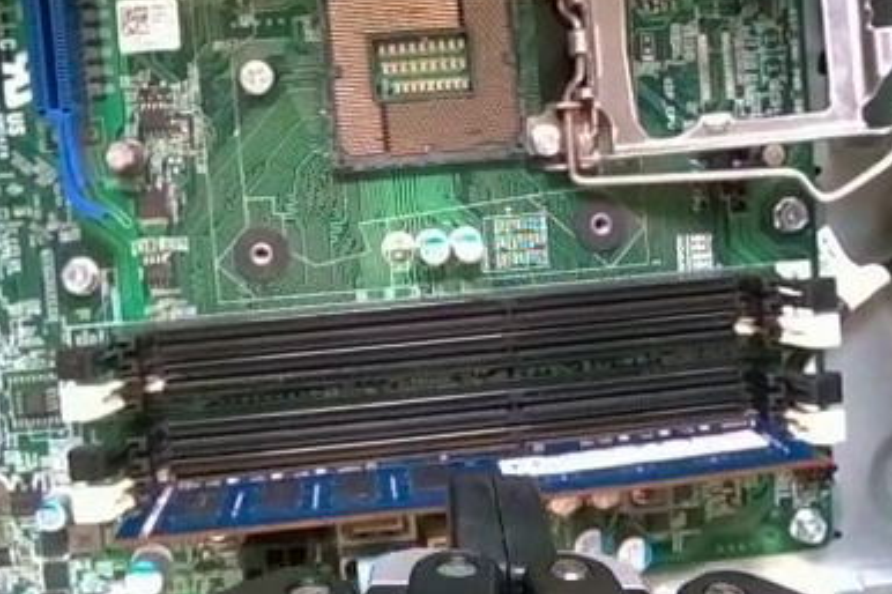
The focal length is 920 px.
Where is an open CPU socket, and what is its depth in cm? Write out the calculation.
Location: (407, 68)
Edges: (333, 74), (513, 60)
Size in pixels = √((513 - 333)² + (74 - 60)²) = 181 px
Actual size ≈ 3.9 cm
Distance from the camera = focal length × actual size / size in pixels = 920 × 3.9 / 181 = 19.8 cm
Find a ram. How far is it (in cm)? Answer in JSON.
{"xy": [290, 493], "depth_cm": 18.1}
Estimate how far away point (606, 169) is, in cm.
20.1
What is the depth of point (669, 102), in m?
0.202
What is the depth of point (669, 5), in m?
0.201
